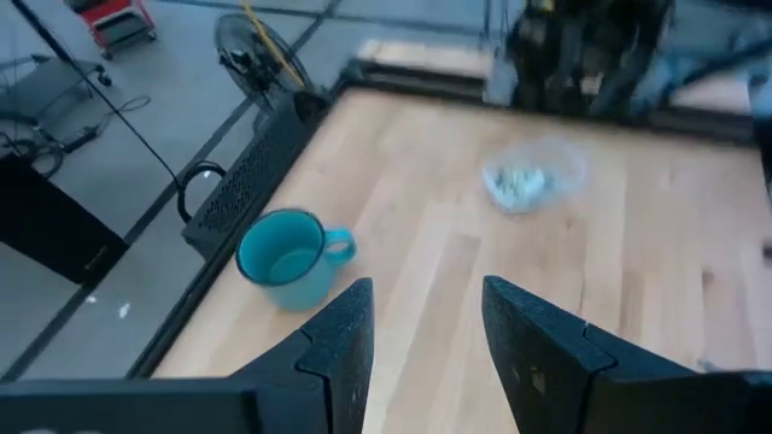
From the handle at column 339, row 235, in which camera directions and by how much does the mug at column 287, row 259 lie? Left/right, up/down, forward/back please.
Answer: left by 7.6 cm, down by 3.5 cm, forward by 3.5 cm
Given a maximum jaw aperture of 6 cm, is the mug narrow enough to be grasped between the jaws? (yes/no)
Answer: no
